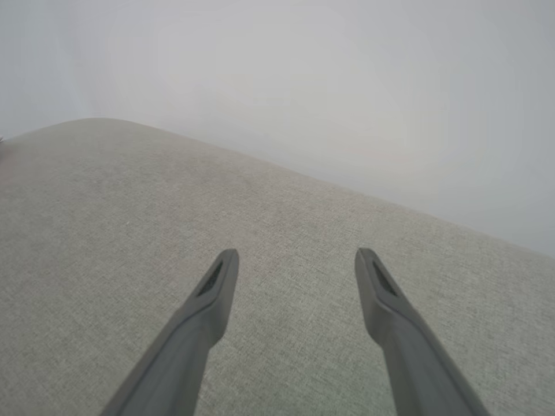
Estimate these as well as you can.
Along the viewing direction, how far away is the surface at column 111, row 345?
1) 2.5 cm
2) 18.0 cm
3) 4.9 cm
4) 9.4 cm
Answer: 2)
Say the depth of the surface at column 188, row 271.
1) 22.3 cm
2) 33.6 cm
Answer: 1)
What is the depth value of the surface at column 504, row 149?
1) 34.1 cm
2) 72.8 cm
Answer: 1)
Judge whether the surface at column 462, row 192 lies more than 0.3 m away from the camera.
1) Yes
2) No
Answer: 1)
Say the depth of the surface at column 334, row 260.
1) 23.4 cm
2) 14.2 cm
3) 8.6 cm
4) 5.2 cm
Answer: 1)
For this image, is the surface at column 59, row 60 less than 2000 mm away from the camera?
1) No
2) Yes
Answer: 2)
